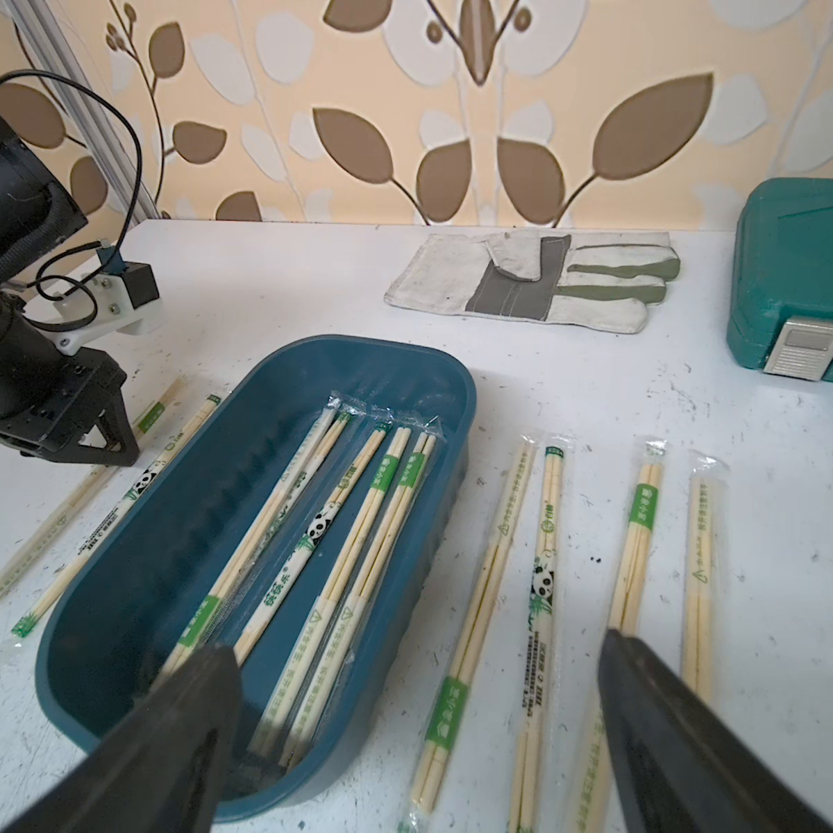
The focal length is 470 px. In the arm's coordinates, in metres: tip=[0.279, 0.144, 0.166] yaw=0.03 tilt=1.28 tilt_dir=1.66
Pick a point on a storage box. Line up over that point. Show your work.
Storage box: pixel (438, 377)
Where the gripper would land: (476, 814)
Gap right in the image ≈ -0.001 m
Gap up in the image ≈ 0.207 m
Image right, in the arm's axes = (cos(yaw), sin(yaw)) = (cos(0.03), sin(0.03)) = (1.000, 0.030)
Image up, in the arm's axes = (-sin(yaw), cos(yaw)) = (-0.030, 1.000)
Move = gap right * image right + gap up * image up = -0.001 * (1.000, 0.030) + 0.207 * (-0.030, 1.000) = (-0.007, 0.207) m
New position = tip + move = (0.279, 0.144) + (-0.007, 0.207) = (0.272, 0.351) m
Distance to move = sqrt((-0.007)^2 + 0.207^2) = 0.207 m
Lined up before the move (within 0.02 m)? 0.207 >= 0.02, so no
